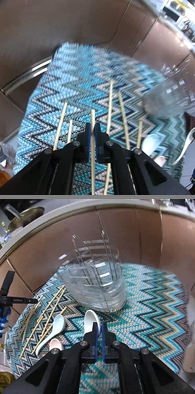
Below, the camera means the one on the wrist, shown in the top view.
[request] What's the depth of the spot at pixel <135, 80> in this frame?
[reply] 28.2 centimeters.
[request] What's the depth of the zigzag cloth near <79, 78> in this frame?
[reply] 22.6 centimeters.
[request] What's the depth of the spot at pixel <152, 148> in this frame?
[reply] 18.6 centimeters.
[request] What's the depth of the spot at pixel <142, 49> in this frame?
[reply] 84.5 centimeters.
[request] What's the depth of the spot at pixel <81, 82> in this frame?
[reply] 22.2 centimeters.
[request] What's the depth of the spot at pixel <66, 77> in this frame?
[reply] 21.8 centimeters.
